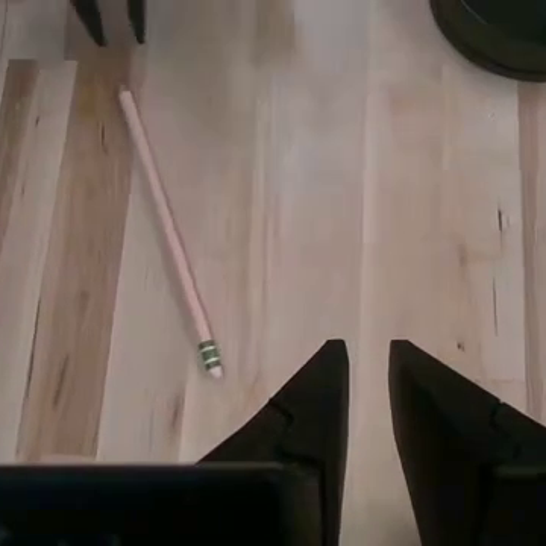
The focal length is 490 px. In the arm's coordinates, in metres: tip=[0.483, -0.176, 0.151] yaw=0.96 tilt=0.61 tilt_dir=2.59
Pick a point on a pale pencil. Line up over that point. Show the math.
Pale pencil: pixel (138, 134)
Where the gripper would land: (358, 383)
Error right in the picture ≈ -0.130 m
Error up in the picture ≈ 0.145 m
Picture right, in the arm's axes = (cos(yaw), sin(yaw)) = (cos(0.96), sin(0.96)) = (0.574, 0.819)
Picture up, in the arm's axes = (-sin(yaw), cos(yaw)) = (-0.819, 0.574)
Move = error right · picture right + error up · picture up = -0.130 · (0.574, 0.819) + 0.145 · (-0.819, 0.574) = (-0.193, -0.023) m
Target = tip + move = (0.483, -0.176) + (-0.193, -0.023) = (0.290, -0.199) m
Distance to move = √((-0.193)² + (-0.023)²) = 0.194 m
Already lined up (within 0.02 m)? 0.194 ≥ 0.02, so no
